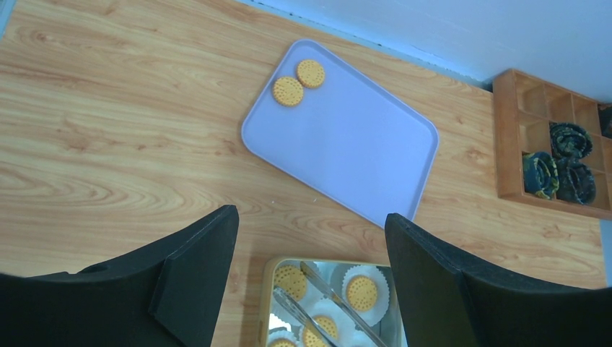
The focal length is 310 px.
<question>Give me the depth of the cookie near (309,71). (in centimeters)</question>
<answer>Somewhere near 50 centimeters.</answer>
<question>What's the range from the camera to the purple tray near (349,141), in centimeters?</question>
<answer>I'd estimate 51 centimeters.</answer>
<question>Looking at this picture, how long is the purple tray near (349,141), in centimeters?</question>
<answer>Best guess, 31 centimeters.</answer>
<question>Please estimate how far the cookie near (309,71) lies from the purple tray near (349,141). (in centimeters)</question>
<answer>About 13 centimeters, straight-line.</answer>
